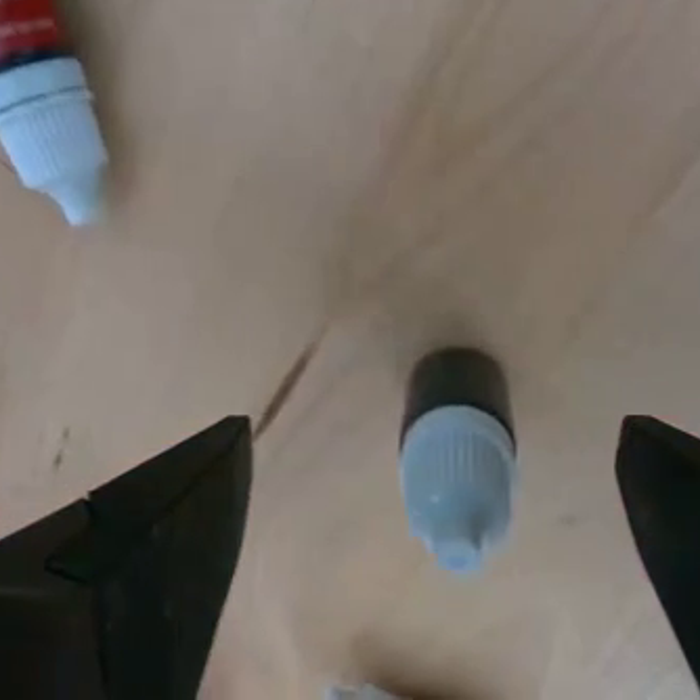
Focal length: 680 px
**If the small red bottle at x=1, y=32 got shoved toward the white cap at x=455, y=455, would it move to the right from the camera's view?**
yes

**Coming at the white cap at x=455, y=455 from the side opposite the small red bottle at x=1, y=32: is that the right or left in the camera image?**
right

